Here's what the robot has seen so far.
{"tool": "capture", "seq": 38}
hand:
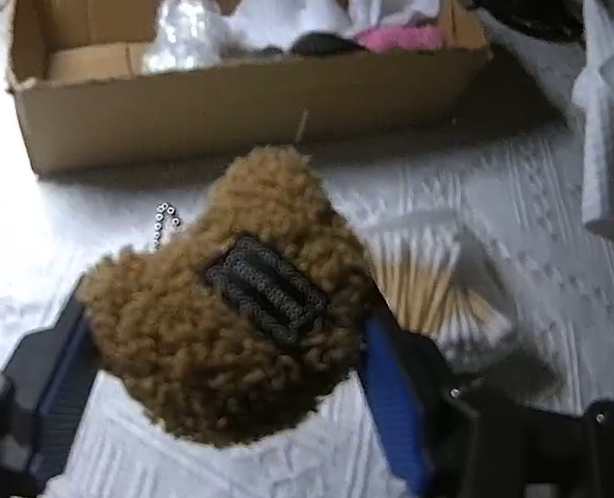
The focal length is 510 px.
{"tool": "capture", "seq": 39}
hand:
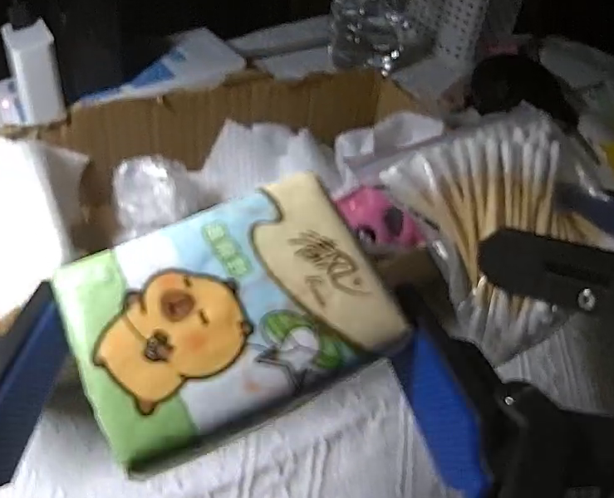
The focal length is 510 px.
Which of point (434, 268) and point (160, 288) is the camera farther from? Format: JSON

{"answer": "point (434, 268)"}

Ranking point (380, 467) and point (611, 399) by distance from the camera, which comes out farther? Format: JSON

{"answer": "point (611, 399)"}

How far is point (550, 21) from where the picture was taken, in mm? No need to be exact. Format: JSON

{"answer_mm": 559}

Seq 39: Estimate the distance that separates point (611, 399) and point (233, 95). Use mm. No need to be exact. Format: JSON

{"answer_mm": 289}

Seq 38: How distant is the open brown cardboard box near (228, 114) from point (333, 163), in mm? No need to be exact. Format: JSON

{"answer_mm": 68}

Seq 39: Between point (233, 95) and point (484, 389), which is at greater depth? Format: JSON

{"answer": "point (233, 95)"}

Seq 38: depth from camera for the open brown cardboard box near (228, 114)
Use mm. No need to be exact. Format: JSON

{"answer_mm": 241}

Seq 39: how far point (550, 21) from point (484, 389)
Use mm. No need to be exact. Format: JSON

{"answer_mm": 633}

